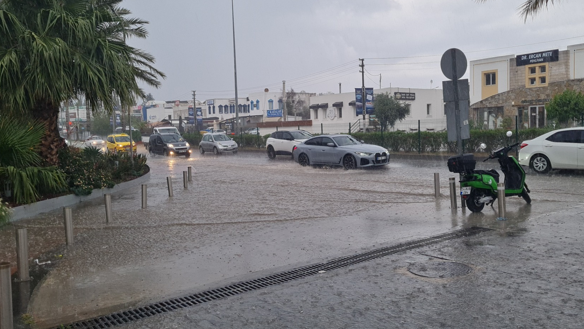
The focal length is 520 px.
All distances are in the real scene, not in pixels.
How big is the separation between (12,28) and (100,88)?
7.26 feet

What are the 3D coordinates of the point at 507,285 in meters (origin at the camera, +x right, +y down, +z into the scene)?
(2.30, 1.28, 5.54)

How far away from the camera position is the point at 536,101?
130 feet

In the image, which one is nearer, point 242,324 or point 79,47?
point 242,324

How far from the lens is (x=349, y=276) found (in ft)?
20.1

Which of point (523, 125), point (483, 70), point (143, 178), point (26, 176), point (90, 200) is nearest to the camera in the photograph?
point (26, 176)

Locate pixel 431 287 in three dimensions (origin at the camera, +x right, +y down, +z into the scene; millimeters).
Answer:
(1485, 1311, 5572)

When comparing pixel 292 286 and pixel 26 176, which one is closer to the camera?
pixel 292 286

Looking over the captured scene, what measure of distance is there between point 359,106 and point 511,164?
146ft

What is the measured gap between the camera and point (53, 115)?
13.4 m

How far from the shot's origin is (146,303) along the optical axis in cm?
549

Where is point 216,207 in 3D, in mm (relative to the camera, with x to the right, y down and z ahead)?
(-1703, 967, 11962)

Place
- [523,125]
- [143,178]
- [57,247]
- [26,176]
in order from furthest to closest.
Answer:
[523,125], [143,178], [26,176], [57,247]

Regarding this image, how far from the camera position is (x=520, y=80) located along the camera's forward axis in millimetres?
50330

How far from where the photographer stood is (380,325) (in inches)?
182

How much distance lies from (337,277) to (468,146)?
20.1m

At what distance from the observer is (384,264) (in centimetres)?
661

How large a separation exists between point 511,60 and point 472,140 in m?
31.0

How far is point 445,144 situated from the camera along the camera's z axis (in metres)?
26.2

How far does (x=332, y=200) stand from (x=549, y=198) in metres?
4.75

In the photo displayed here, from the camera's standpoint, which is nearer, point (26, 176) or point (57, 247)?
point (57, 247)

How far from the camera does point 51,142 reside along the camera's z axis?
514 inches

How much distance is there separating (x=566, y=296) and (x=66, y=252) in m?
6.69
